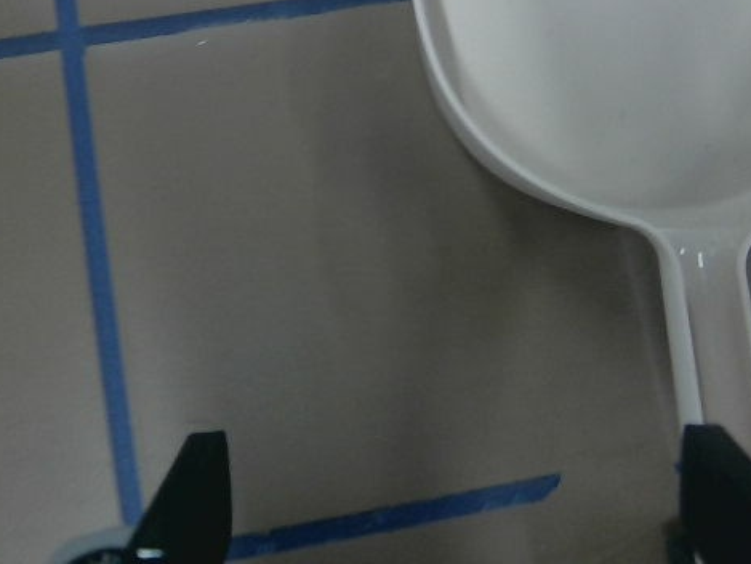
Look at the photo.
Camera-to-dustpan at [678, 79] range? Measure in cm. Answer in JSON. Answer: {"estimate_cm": 36.0}
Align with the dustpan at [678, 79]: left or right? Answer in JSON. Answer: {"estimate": "right"}
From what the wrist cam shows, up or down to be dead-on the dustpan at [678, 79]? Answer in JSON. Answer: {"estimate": "up"}
